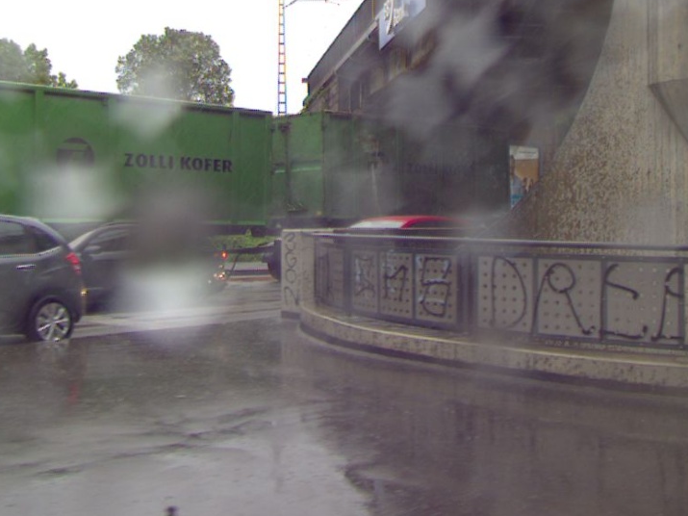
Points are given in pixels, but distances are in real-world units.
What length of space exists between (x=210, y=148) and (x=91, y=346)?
9.12m

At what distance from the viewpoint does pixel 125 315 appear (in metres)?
13.0

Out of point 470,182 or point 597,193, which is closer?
point 597,193

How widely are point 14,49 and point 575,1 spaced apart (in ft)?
80.3

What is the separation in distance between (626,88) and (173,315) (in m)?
6.41

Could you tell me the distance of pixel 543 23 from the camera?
2048cm

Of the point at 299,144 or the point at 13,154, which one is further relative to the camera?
the point at 299,144

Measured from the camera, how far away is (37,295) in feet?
34.8

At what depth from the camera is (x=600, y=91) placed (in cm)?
1133

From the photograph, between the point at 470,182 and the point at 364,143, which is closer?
the point at 364,143

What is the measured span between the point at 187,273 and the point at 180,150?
12.4ft

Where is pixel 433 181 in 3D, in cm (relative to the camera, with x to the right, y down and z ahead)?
(228, -192, 2457)

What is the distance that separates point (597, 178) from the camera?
11.4 m

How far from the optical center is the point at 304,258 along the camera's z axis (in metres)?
11.4

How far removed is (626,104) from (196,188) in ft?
34.5

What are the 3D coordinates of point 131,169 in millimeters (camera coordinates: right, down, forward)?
(-4174, -1658, 18258)

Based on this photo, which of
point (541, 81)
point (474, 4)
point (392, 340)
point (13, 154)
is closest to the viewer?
point (392, 340)

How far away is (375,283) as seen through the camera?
8.91 meters

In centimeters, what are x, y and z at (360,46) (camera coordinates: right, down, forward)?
(48, -616, 2841)

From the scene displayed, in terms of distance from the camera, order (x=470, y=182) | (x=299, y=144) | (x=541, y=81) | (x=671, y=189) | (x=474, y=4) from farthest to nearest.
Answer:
(x=541, y=81) > (x=470, y=182) > (x=299, y=144) > (x=474, y=4) > (x=671, y=189)

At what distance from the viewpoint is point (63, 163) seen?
56.8ft

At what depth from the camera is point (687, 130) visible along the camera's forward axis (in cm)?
1051

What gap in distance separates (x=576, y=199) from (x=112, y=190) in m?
9.72
